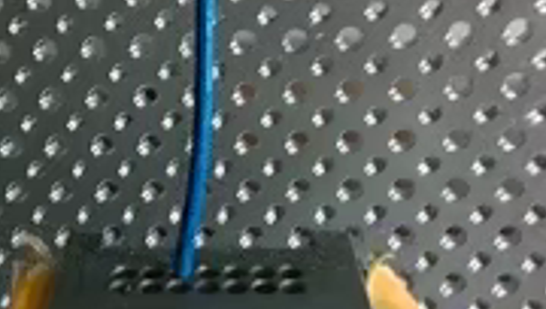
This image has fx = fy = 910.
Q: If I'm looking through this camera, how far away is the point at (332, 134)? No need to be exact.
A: ~36 centimeters
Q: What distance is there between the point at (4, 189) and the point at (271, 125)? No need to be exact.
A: ~12 centimeters
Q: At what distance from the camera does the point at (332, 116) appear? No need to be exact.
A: ~36 centimeters
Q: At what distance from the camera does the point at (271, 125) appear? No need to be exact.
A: ~36 centimeters
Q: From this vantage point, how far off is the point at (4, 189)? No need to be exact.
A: ~38 centimeters
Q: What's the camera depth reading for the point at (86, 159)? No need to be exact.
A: ~37 centimeters
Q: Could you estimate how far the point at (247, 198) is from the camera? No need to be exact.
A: ~37 centimeters
